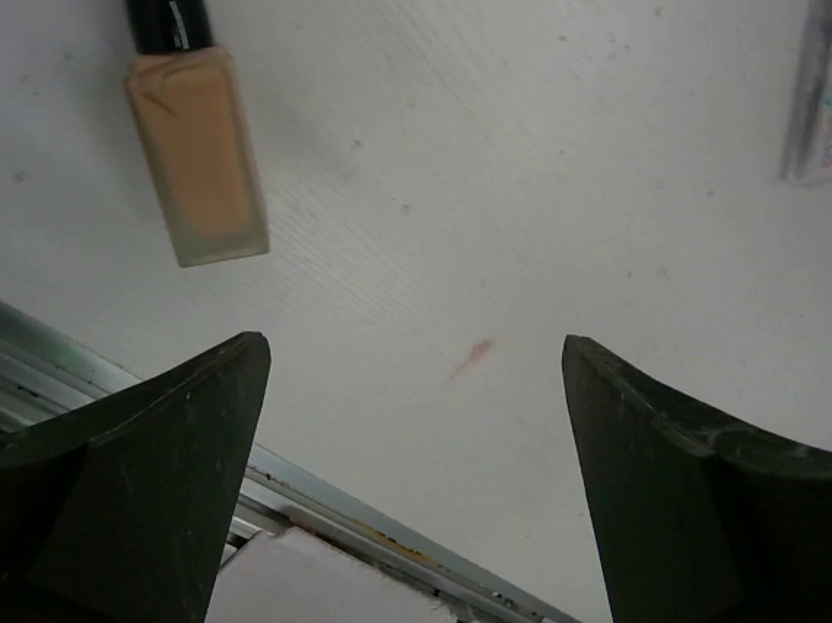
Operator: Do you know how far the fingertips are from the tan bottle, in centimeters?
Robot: ~10.6 centimetres.
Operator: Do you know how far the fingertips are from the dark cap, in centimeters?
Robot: ~12.3 centimetres.
